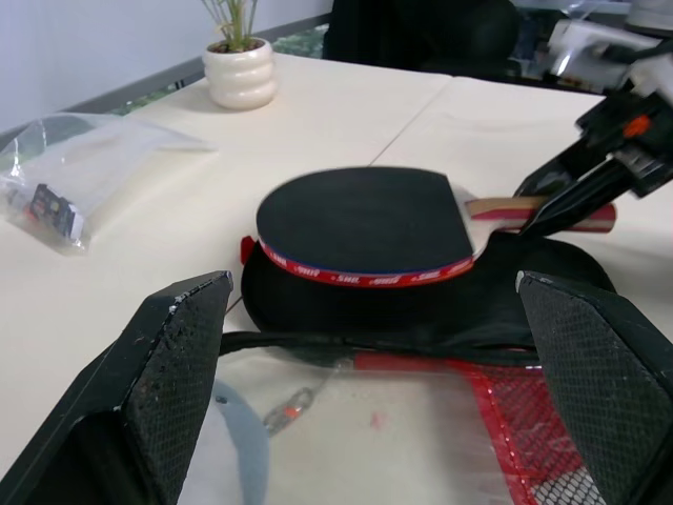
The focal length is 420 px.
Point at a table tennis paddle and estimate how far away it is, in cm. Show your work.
Pixel: (370, 226)
Opposite edges: (258, 227), (519, 227)
Apparent size = 519 - 258 = 261 px
Physical size ≈ 18.6 cm
Distance from the camera = focal length * physical size / apparent size = 420 * 18.6 / 261 = 29.9 cm
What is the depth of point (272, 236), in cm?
28.9
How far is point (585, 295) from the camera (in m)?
0.08
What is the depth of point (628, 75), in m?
0.23
